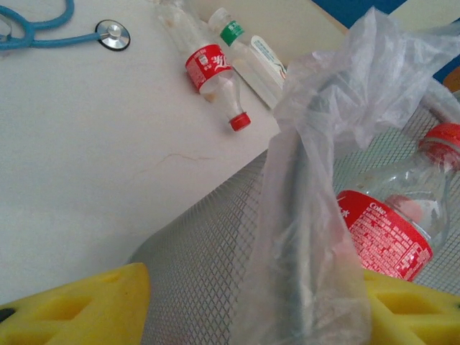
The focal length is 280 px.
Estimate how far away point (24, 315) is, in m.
0.06
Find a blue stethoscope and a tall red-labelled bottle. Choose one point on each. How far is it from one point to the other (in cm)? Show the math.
Blue stethoscope: at (112, 35), depth ~ 38.5 cm
Tall red-labelled bottle: at (213, 75), depth ~ 41.2 cm
Difference in the image plane ~ 14.5 cm
Depth difference = 41.2 - 38.5 = 2.7 cm
Straight-line distance = sqrt(difference in the image plane**2 + depth difference**2) = sqrt(14.5**2 + 2.7**2) = 14.7 cm
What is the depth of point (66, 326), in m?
0.06
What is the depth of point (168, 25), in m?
0.46
